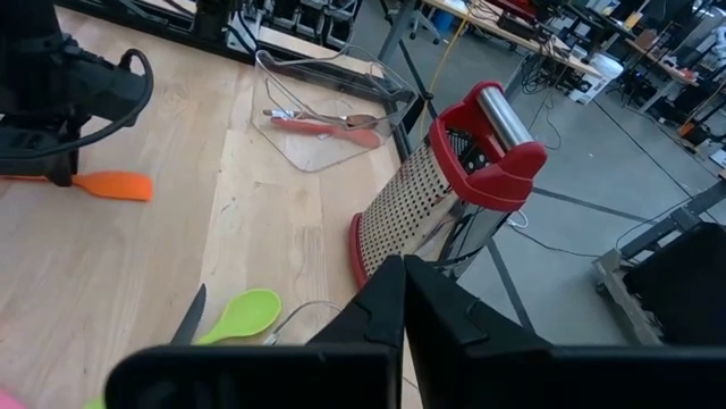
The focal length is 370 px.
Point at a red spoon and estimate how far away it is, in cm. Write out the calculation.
Location: (361, 136)
Edges: (272, 117), (380, 141)
Span in the image = sqrt((380 - 272)^2 + (141 - 117)^2) = 111 px
Physical span: about 20.1 cm
Depth = focal length * physical span / span in the image = 370 * 20.1 / 111 = 67.0 cm
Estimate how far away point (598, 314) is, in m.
2.086
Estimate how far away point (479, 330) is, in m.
0.063
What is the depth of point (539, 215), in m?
2.603
